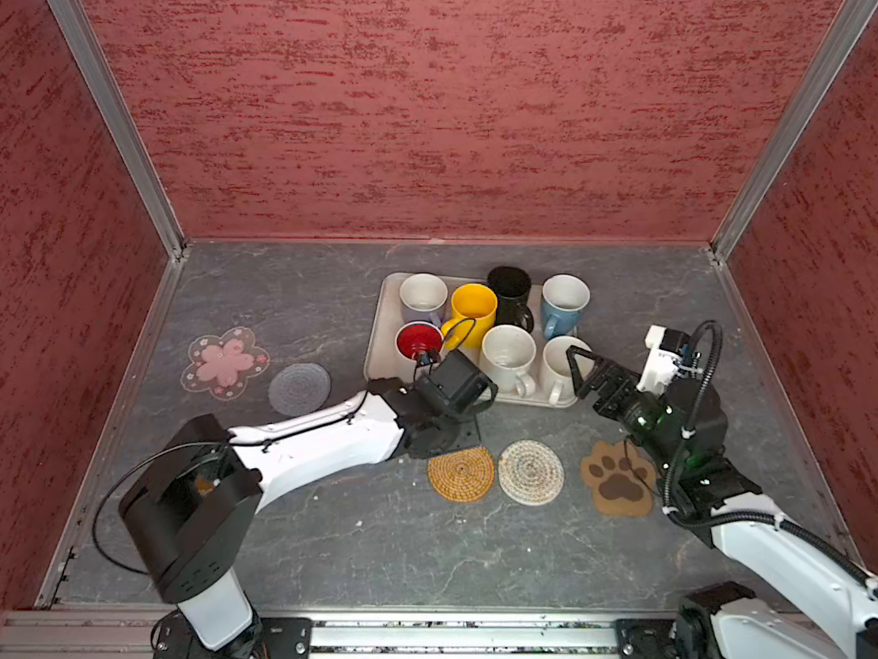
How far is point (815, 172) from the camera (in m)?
0.989
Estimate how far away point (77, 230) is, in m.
0.937
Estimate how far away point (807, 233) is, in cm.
100.8
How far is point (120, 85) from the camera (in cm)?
99.8
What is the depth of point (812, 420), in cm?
99.4
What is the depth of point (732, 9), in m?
0.881
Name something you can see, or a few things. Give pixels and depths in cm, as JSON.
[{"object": "brown paw coaster", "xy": [619, 479], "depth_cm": 90.5}, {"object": "pink flower coaster", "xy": [221, 366], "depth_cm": 104.9}, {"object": "aluminium mounting rail", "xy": [32, 650], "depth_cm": 77.8}, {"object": "white mug purple band", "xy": [422, 297], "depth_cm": 109.6}, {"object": "black mug", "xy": [510, 284], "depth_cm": 103.8}]
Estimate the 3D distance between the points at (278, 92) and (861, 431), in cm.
108.4
